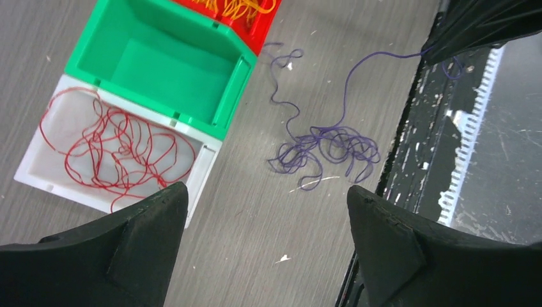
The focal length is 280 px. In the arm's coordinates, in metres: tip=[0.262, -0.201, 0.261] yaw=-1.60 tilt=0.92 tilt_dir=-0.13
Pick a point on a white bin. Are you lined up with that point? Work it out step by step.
White bin: pixel (42, 173)
Where the gripper would land if lowered vertically: (246, 175)
Offset right in the picture ≈ -0.220 m
Offset up in the picture ≈ 0.006 m
Picture right, in the arm's axes = (cos(yaw), sin(yaw)) = (cos(-1.60), sin(-1.60)) = (-0.029, -1.000)
Picture up, in the arm's axes = (-sin(yaw), cos(yaw)) = (1.000, -0.029)
Move = offset right × picture right + offset up × picture up = -0.220 × (-0.029, -1.000) + 0.006 × (1.000, -0.029) = (0.012, 0.220) m
Target = tip + move = (0.262, -0.201) + (0.012, 0.220) = (0.274, 0.019) m
Distance to move = √(0.012² + 0.220²) = 0.220 m
Lined up (within 0.02 m)? 0.220 ≥ 0.02, so no
